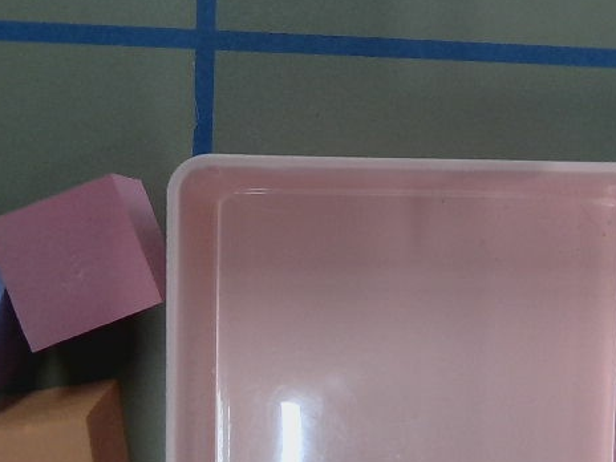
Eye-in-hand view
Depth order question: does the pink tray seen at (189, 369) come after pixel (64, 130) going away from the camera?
No.
